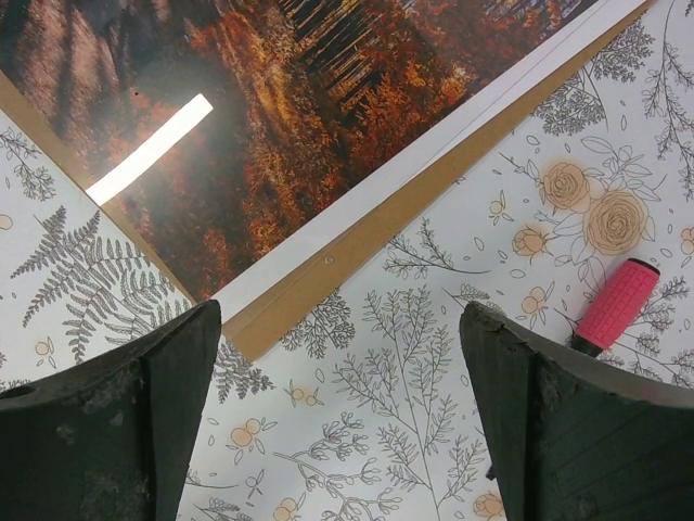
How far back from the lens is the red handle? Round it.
0.24 meters
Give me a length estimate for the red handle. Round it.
0.05 meters
